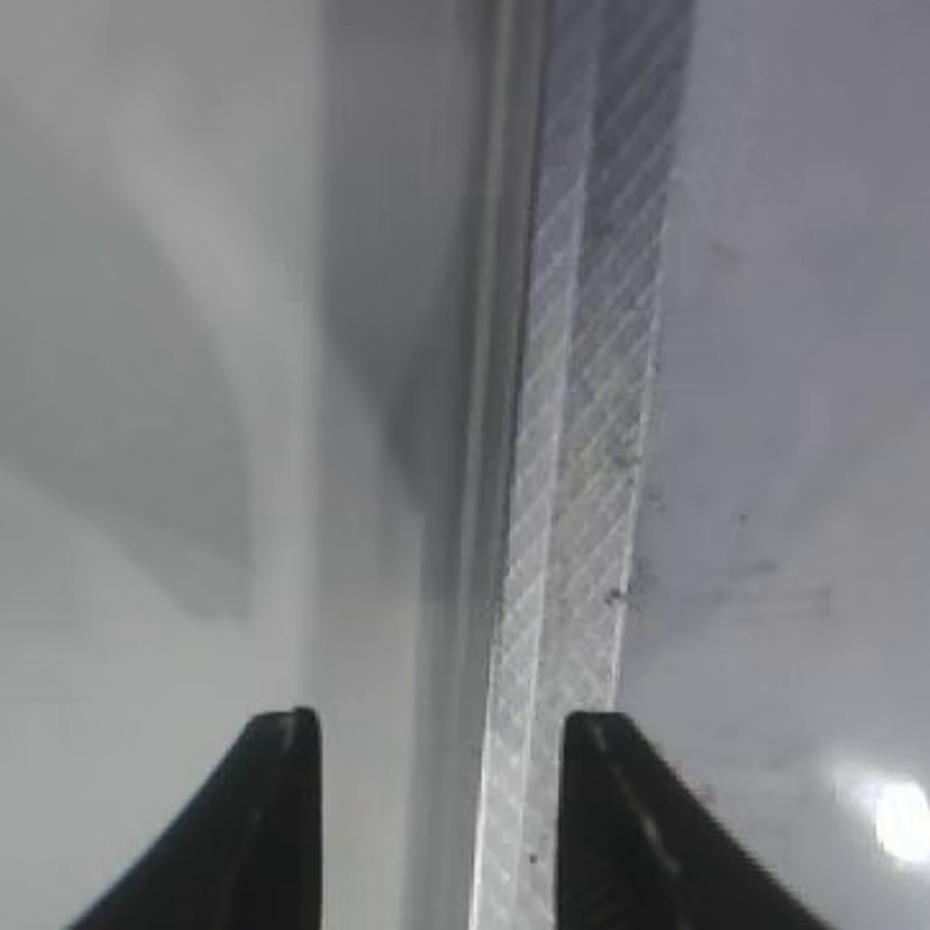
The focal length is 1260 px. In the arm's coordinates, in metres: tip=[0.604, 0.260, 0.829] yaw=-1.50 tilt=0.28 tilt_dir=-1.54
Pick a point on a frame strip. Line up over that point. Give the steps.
Frame strip: pixel (585, 413)
Spot straight below the gripper: (388, 714)
Offset right in the image ≈ 0.020 m
Offset up in the image ≈ 0.036 m
Image right, in the arm's axes = (cos(yaw), sin(yaw)) = (cos(-1.50), sin(-1.50)) = (0.071, -0.997)
Image up, in the arm's axes = (-sin(yaw), cos(yaw)) = (0.997, 0.071)
Move = offset right × image right + offset up × image up = 0.020 × (0.071, -0.997) + 0.036 × (0.997, 0.071) = (0.037, -0.017) m
Target = tip + move = (0.604, 0.260) + (0.037, -0.017) = (0.641, 0.243) m
Length of the move = √(0.037² + (-0.017)²) = 0.041 m
Lined up before the move (within 0.02 m)? 0.041 ≥ 0.02, so no
